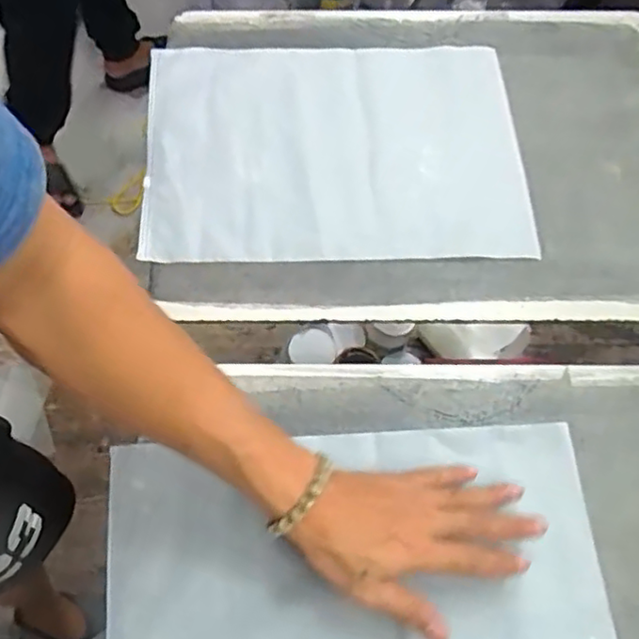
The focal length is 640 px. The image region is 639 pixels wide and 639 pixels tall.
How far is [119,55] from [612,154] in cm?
140.2

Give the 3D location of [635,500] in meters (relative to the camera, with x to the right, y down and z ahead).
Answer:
(0.253, 0.147, 0.519)

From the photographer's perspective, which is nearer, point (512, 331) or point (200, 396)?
point (200, 396)

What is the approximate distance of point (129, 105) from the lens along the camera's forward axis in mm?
1741

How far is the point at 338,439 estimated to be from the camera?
1.721 feet

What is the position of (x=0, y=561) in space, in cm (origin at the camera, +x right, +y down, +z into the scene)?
(-34.4, 26.0, 63.3)

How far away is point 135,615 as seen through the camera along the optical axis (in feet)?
1.436

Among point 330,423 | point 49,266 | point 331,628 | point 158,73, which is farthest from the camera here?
point 158,73

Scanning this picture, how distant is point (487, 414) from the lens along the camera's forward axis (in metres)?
0.543

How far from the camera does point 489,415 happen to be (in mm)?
543

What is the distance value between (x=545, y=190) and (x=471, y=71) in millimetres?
159

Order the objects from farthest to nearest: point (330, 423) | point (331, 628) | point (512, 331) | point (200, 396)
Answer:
1. point (512, 331)
2. point (330, 423)
3. point (331, 628)
4. point (200, 396)

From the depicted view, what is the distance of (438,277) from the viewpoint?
61.4 cm

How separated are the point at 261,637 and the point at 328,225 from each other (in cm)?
37.9

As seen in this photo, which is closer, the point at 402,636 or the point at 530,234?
the point at 402,636

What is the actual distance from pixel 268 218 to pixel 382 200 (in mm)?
114

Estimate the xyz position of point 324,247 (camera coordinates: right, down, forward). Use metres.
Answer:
(0.003, -0.066, 0.619)

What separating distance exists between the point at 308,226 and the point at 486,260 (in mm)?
171

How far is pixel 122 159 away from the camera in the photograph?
1.660 meters

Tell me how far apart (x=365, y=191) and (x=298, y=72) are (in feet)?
0.596

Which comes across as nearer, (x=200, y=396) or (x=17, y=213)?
(x=17, y=213)

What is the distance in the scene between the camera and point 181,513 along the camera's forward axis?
483mm

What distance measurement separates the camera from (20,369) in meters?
1.370
